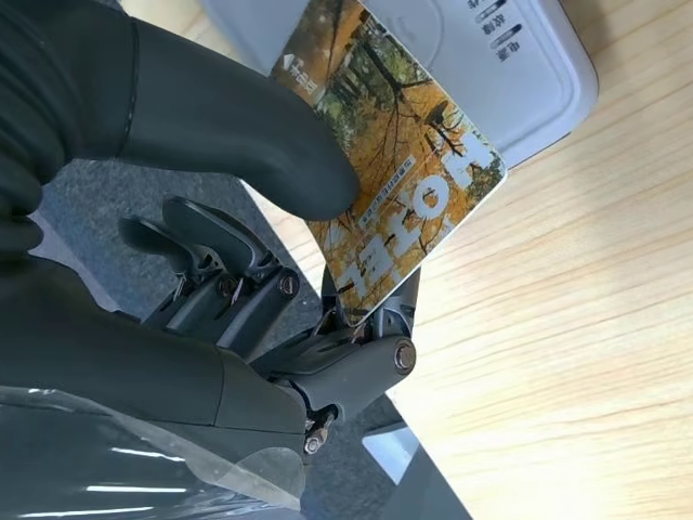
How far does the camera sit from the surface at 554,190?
168 mm
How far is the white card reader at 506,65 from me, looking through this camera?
134 mm
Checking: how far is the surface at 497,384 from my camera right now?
215 mm
